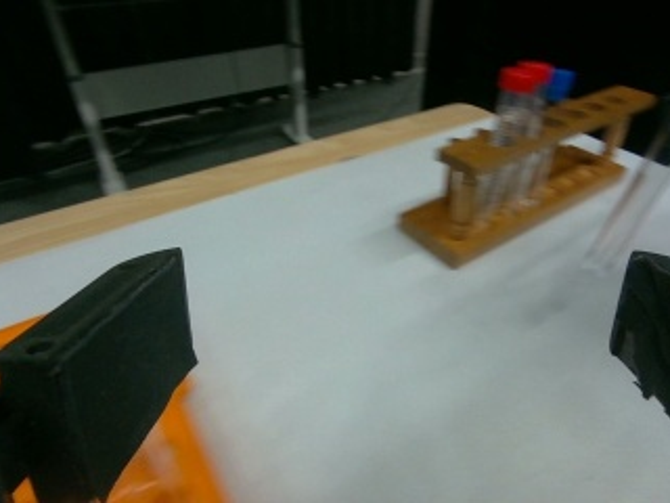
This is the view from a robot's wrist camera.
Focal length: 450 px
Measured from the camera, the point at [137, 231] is 38.1 cm away.
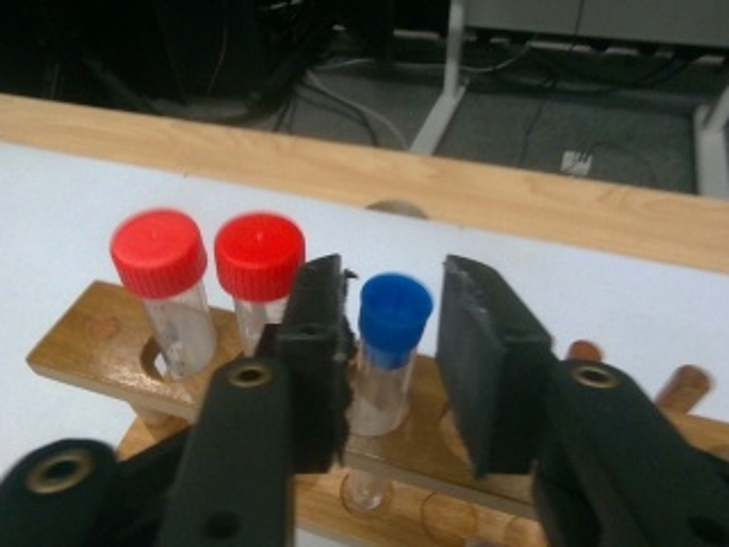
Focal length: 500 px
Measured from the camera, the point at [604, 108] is 157.7 cm away.
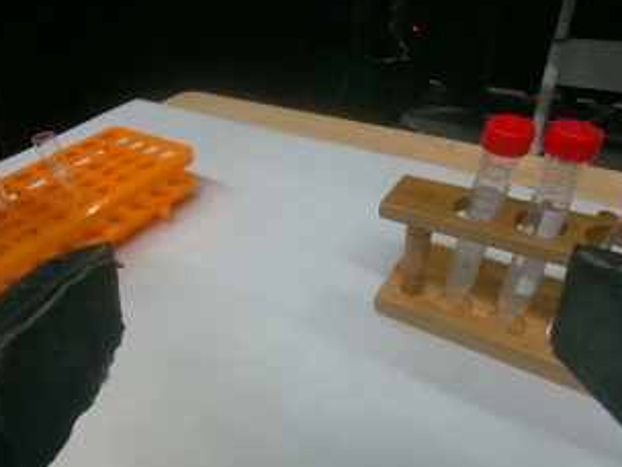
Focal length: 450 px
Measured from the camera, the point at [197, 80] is 159.7 cm away.
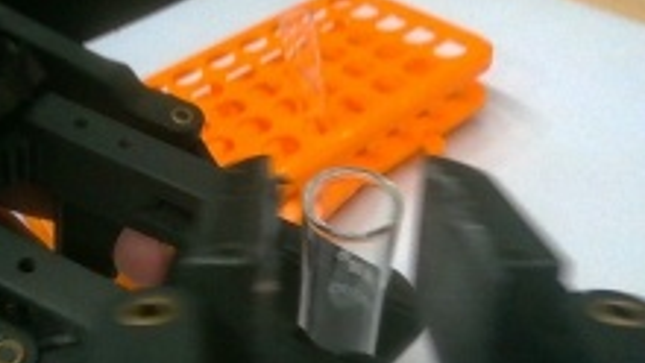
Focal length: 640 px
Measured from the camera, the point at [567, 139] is 35.1 cm away.
